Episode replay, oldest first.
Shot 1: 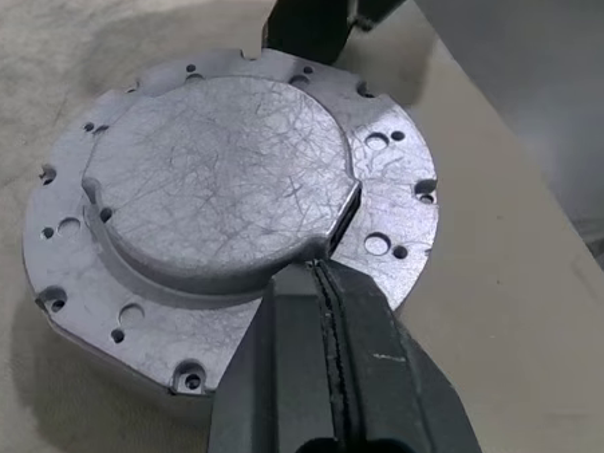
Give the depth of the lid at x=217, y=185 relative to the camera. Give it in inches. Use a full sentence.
The depth of the lid at x=217, y=185 is 4.3 inches.
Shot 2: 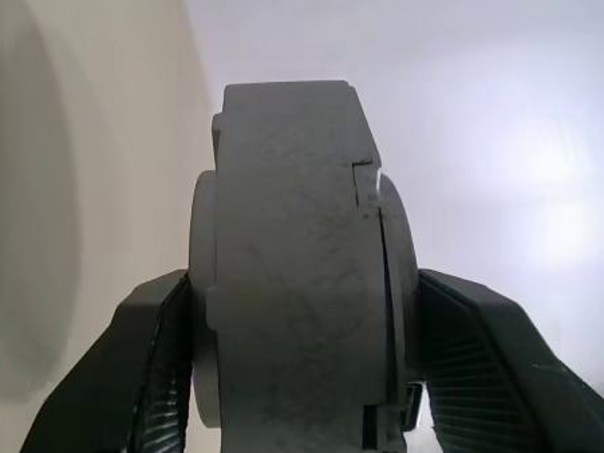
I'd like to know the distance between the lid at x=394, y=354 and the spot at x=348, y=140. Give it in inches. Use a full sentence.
The 3D distance between the lid at x=394, y=354 and the spot at x=348, y=140 comes to 1.7 inches.
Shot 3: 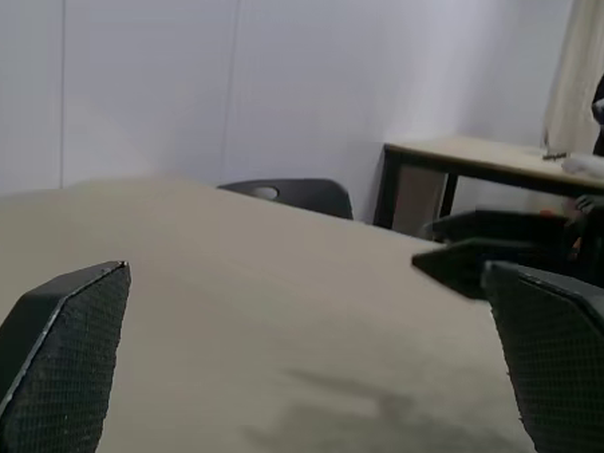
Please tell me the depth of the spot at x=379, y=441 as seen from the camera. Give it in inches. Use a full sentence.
The distance between the camera and the spot at x=379, y=441 comes out to 10.6 inches.
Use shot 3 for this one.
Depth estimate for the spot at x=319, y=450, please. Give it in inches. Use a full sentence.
From the lens, the spot at x=319, y=450 is about 10.0 inches away.
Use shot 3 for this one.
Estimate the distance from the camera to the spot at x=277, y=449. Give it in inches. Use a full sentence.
The distance from the camera to the spot at x=277, y=449 is 9.8 inches.
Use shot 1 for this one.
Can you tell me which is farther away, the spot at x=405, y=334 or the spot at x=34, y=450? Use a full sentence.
Checking the spot at x=405, y=334 against the spot at x=34, y=450, the farther from the camera turns out to be the spot at x=34, y=450.
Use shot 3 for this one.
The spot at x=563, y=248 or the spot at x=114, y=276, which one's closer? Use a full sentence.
For the spot at x=114, y=276 versus the spot at x=563, y=248, closer to the camera is the spot at x=114, y=276.
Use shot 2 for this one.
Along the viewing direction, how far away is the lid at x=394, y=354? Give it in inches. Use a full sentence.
Measured from the camera, the lid at x=394, y=354 is 3.3 inches away.
